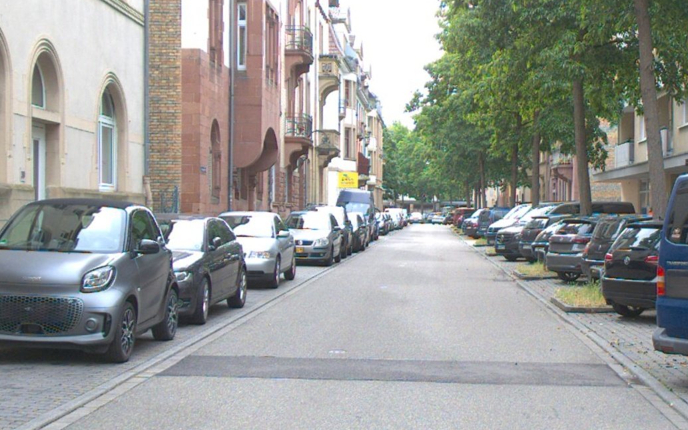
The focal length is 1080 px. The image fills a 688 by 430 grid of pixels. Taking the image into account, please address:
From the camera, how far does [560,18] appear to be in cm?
2585

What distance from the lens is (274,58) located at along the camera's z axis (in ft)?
120

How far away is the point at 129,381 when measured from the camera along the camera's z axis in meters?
9.79

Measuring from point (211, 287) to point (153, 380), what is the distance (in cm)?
525

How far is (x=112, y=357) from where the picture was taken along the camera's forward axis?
35.1 feet

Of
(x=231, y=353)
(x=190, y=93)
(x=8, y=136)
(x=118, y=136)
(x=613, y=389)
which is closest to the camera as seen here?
(x=613, y=389)

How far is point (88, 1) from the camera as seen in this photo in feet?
65.4

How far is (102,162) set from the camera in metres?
21.8

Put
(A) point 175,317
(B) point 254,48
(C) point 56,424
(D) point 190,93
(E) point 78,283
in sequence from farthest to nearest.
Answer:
(B) point 254,48, (D) point 190,93, (A) point 175,317, (E) point 78,283, (C) point 56,424

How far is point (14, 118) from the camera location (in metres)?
16.5

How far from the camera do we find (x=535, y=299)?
19410mm

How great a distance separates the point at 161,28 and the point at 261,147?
5.40 metres

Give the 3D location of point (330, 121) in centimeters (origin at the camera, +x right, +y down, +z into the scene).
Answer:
(-88, -591, 7177)

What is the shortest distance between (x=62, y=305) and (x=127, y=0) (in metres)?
13.0

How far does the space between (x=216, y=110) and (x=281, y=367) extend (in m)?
21.6

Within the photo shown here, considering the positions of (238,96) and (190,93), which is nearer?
(190,93)

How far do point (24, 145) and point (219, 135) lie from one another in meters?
15.4

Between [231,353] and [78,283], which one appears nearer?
[78,283]

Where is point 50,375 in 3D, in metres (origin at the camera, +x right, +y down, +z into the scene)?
(-2.66, 1.39, 10.08)

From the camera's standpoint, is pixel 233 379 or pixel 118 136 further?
pixel 118 136

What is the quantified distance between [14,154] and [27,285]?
20.7 feet

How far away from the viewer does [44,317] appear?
34.6 feet

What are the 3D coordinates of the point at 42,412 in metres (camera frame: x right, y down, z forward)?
(-2.25, 1.41, 8.30)
